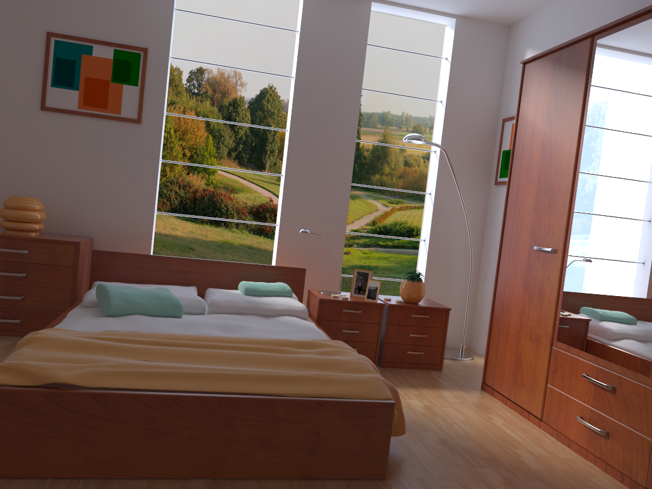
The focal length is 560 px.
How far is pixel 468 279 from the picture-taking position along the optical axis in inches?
179

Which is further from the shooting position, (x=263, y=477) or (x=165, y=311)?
(x=165, y=311)

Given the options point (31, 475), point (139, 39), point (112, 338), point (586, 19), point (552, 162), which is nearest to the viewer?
point (31, 475)

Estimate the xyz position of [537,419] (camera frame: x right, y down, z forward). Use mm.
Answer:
(1084, 898, 2891)

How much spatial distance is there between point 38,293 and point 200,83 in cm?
322

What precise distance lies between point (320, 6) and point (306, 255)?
183 centimetres

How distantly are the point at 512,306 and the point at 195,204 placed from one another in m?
3.85

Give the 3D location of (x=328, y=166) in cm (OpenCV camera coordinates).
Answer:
(2, -58, 423)

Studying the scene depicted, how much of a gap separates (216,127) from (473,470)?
4.70 metres

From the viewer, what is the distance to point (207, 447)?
196cm

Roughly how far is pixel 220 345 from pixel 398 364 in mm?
1615

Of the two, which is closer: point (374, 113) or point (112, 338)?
point (112, 338)

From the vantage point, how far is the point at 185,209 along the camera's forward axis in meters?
6.03

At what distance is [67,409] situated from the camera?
1.85m

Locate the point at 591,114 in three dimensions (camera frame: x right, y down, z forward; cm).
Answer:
(127, -62, 270)

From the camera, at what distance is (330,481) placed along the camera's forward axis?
205 centimetres

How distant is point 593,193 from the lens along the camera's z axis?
2.64 metres

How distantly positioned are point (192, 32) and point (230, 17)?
44cm

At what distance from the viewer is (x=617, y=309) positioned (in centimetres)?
242

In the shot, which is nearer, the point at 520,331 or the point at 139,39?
the point at 520,331

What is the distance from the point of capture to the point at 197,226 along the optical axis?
20.0ft

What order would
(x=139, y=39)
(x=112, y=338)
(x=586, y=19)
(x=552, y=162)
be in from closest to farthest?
(x=112, y=338)
(x=552, y=162)
(x=586, y=19)
(x=139, y=39)

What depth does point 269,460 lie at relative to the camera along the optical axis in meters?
2.01
